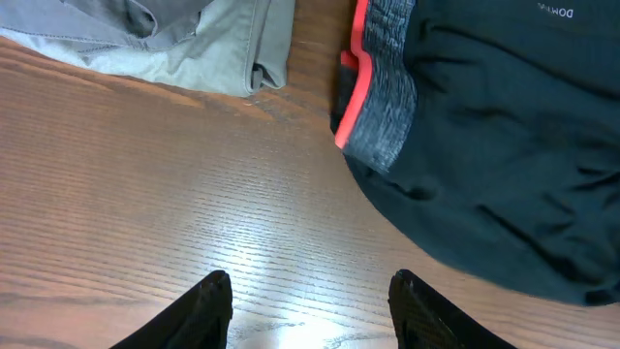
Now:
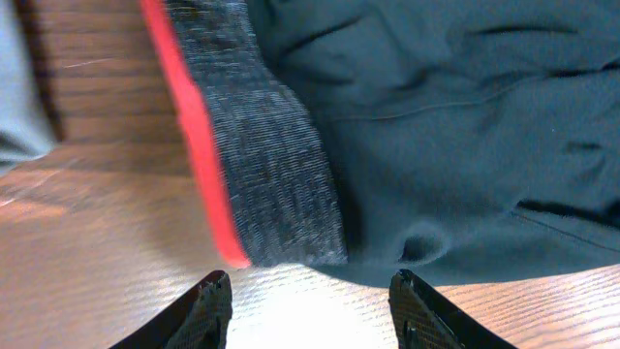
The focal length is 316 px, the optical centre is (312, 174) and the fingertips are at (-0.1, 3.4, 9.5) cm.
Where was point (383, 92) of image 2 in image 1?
[461, 107]
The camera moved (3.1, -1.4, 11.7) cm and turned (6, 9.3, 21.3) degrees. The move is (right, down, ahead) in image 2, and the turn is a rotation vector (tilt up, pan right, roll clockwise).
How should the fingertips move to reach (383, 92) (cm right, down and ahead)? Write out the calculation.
Match in image 1: (461, 107)
Lens distortion: too large to triangulate
Estimated depth ≈ 19.0 cm
Right of the camera = (x - centre x) * depth / focal length = (383 - 312) * 19.0 / 316 = 4.3 cm
Down from the camera = (y - centre y) * depth / focal length = (92 - 174) * 19.0 / 316 = -4.9 cm
From the fingertips = (right, down, depth) - fingertips = (4.3, -4.9, 19.0) - (-0.1, 3.4, 9.5) = (4.4, -8.3, 9.5) cm
Between the fingers? no
